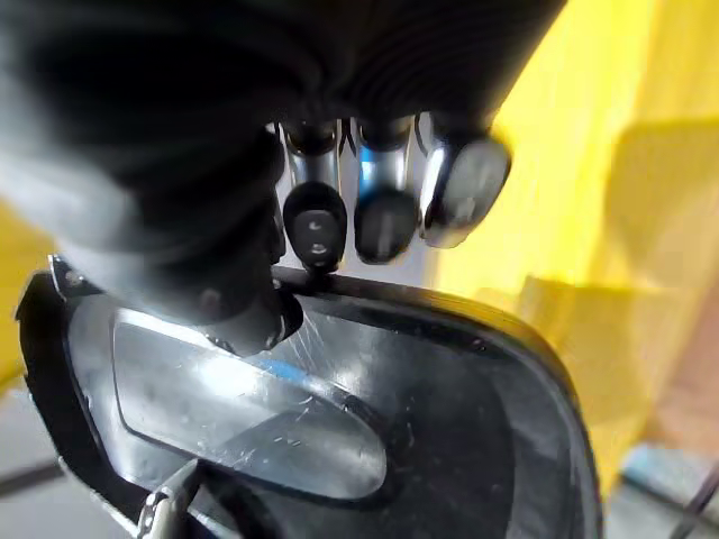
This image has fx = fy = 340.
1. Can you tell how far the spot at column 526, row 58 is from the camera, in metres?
0.060
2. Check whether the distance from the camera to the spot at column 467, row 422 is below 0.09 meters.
nope
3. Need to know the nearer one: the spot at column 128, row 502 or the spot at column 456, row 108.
spot at column 456, row 108
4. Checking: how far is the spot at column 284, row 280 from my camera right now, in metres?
0.125
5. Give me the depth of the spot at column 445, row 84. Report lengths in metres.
0.061
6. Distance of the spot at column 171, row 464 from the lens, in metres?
0.225
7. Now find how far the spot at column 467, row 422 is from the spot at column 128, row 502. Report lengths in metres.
0.253
